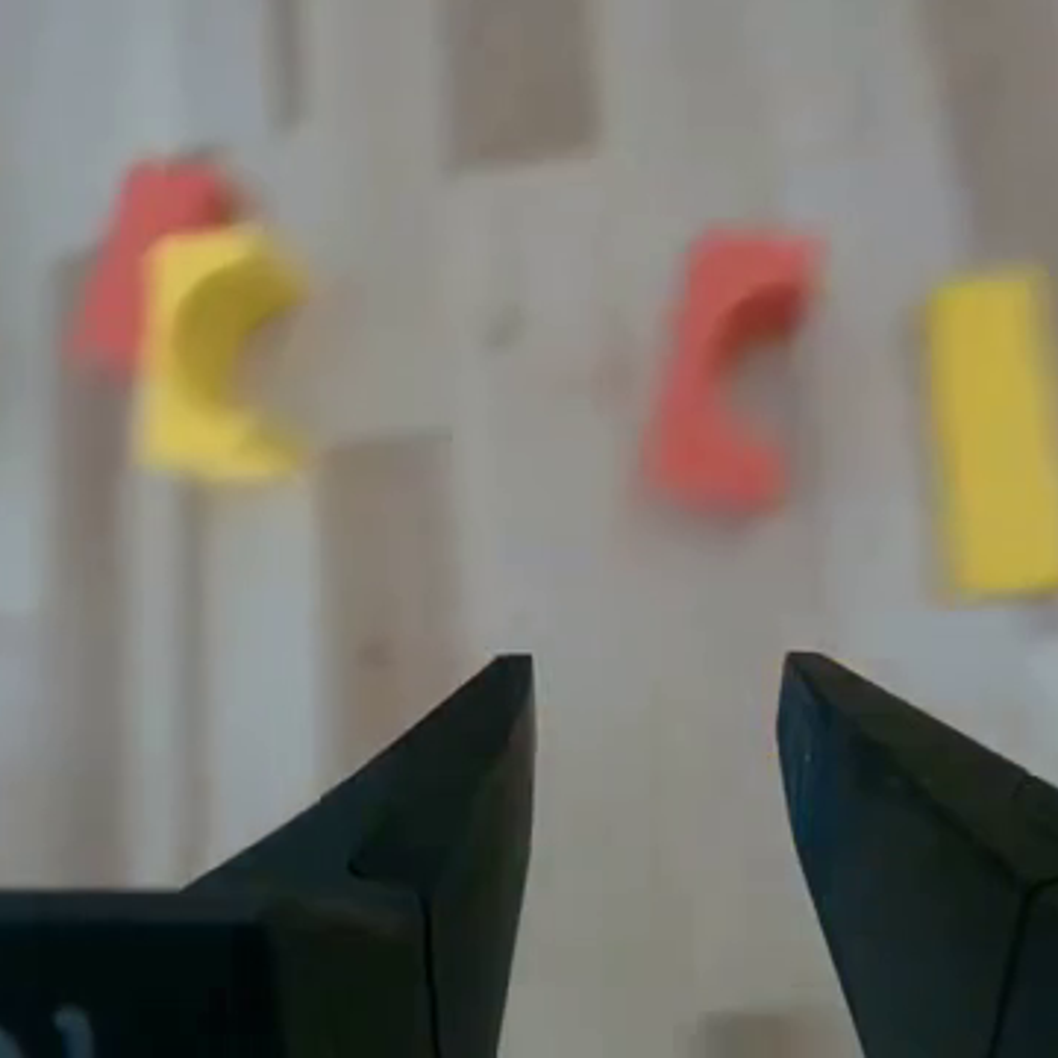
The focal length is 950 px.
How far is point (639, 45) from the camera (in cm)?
26.6
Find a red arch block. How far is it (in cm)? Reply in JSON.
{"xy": [715, 459], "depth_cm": 21.4}
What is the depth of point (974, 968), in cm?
6.4
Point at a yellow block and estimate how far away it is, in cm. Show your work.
Location: (997, 377)
Endpoints: (993, 273), (1015, 596)
Size in pixels = √((1015 - 993)² + (596 - 273)²) = 324 px
Physical size ≈ 7.6 cm
Depth = focal length × physical size / size in pixels = 950 × 7.6 / 324 = 22.3 cm
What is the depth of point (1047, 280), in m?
0.233
